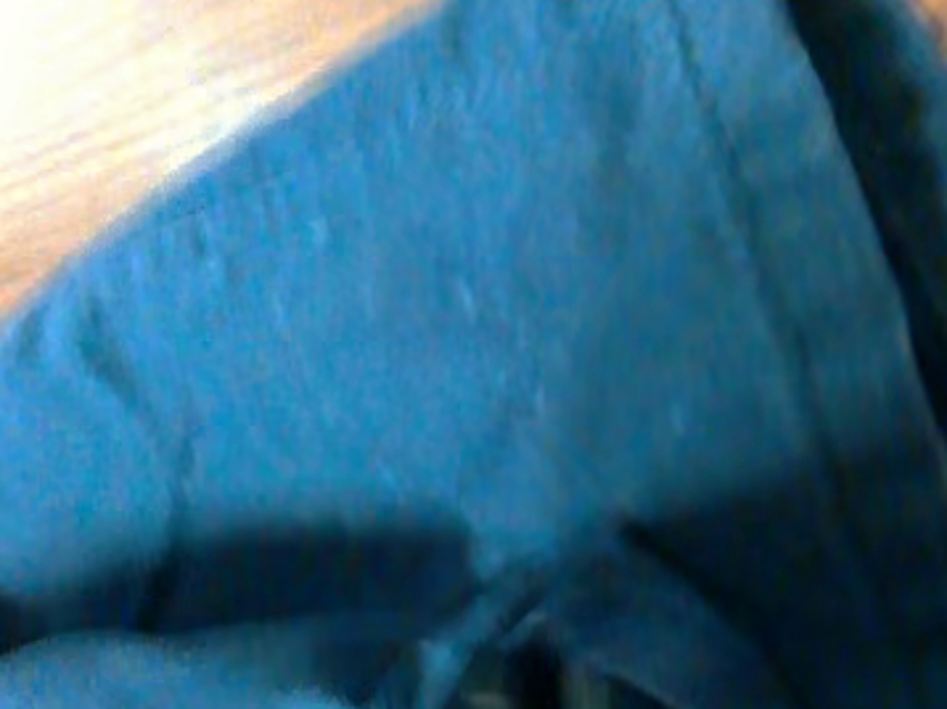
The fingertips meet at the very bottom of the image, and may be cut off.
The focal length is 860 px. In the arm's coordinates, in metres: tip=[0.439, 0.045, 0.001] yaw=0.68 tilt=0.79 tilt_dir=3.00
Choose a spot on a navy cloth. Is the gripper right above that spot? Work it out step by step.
Navy cloth: pixel (554, 501)
Spot straight below the gripper: (590, 686)
Error right in the picture ≈ -0.004 m
Error up in the picture ≈ 0.022 m
Picture right, in the arm's axes = (cos(yaw), sin(yaw)) = (cos(0.68), sin(0.68)) = (0.778, 0.629)
Picture up, in the arm's axes = (-sin(yaw), cos(yaw)) = (-0.629, 0.778)
Move = error right · picture right + error up · picture up = -0.004 · (0.778, 0.629) + 0.022 · (-0.629, 0.778) = (-0.017, 0.015) m
New position = tip + move = (0.439, 0.045) + (-0.017, 0.015) = (0.422, 0.060) m
Distance to move = √((-0.017)² + 0.015²) = 0.023 m
Lined up (within 0.02 m)? 0.023 ≥ 0.02, so no
